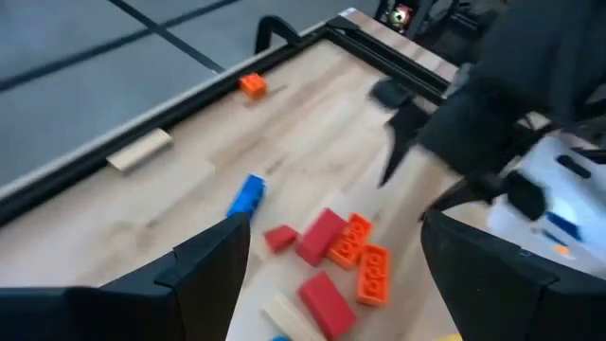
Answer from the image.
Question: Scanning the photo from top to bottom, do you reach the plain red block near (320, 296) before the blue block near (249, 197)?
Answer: no

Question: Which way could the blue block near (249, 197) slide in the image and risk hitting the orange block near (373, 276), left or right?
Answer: right

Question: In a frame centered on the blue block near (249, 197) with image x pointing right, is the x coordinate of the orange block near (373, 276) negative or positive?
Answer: positive

